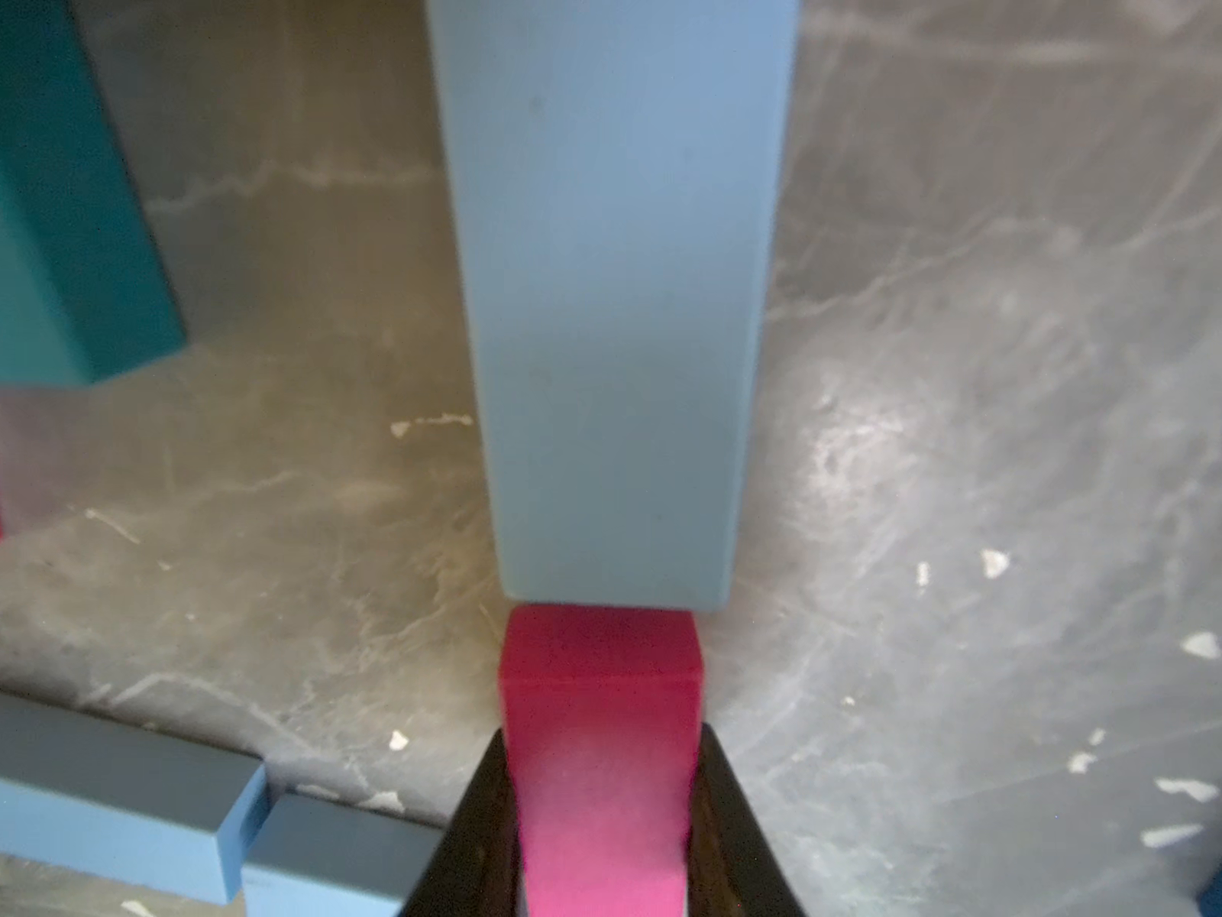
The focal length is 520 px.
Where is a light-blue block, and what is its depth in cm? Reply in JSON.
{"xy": [101, 797], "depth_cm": 9.9}
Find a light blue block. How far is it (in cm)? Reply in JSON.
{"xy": [341, 861], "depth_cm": 10.8}
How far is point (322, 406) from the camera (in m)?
0.072
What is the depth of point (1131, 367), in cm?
6.1
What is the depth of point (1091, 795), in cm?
9.5
